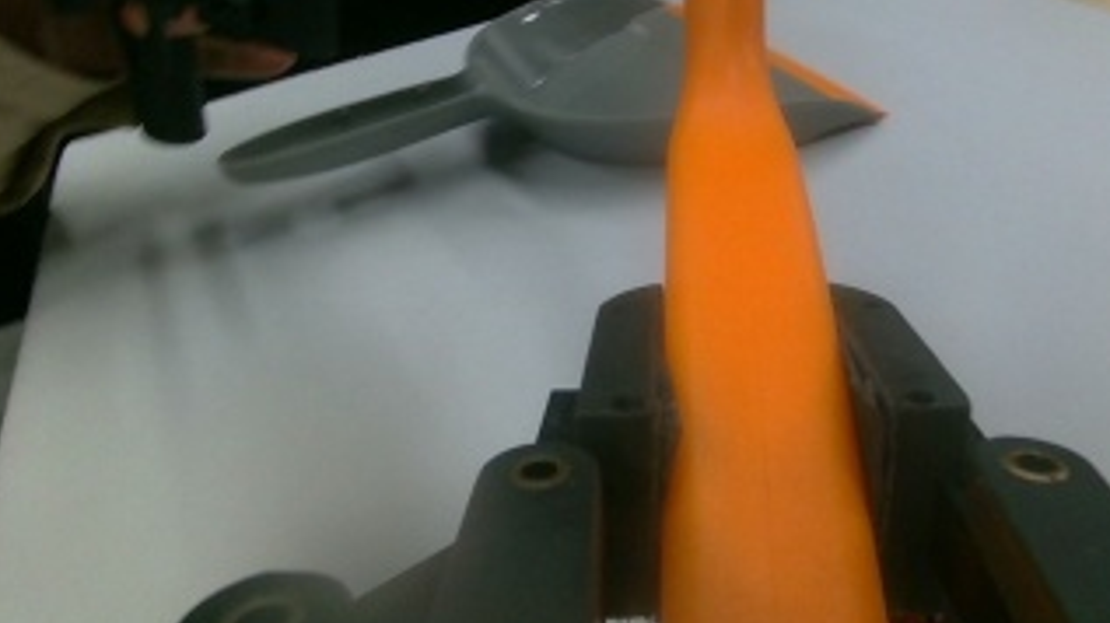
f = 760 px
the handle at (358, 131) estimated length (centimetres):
10.1
